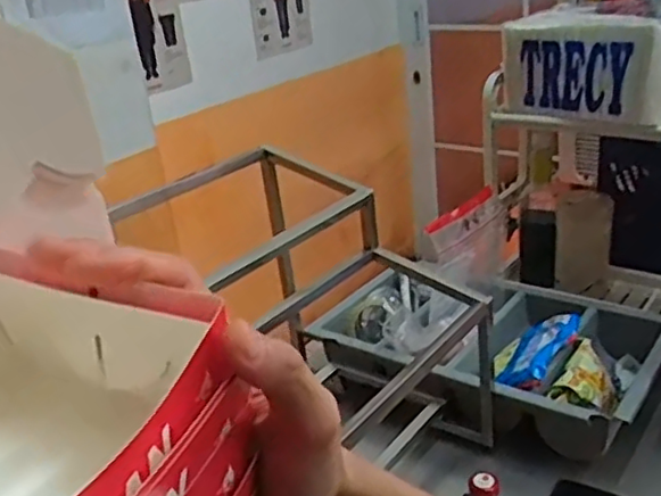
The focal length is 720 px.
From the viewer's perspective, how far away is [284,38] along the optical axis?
225.8 centimetres

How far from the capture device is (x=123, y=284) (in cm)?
25.3

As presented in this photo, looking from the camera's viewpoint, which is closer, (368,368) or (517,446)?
(517,446)

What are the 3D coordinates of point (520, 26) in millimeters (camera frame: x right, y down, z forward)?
(285, -332, 1059)

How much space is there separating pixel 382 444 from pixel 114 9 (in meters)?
1.13

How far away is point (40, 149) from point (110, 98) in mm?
1460

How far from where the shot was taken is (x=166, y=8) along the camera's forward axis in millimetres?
1974

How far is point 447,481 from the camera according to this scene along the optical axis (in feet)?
3.32

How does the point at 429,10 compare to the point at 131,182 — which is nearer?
the point at 131,182

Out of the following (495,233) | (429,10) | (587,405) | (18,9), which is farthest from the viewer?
(429,10)

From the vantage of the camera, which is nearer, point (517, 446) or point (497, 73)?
point (517, 446)

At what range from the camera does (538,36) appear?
3.371ft

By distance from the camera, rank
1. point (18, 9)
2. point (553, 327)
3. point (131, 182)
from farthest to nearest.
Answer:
point (131, 182)
point (18, 9)
point (553, 327)

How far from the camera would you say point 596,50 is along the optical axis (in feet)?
3.23

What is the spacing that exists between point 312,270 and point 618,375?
0.49m

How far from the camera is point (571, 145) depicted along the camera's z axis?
1474 millimetres

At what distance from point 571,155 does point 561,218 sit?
0.38 meters

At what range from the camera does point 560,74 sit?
101.5cm

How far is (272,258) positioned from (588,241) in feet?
1.76

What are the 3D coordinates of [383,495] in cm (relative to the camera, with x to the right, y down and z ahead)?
(2.4, 11.0, 31.9)

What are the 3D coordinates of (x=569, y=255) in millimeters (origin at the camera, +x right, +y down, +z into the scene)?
(414, 13, 1222)

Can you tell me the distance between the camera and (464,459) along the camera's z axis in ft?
3.21

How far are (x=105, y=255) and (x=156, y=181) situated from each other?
5.176ft
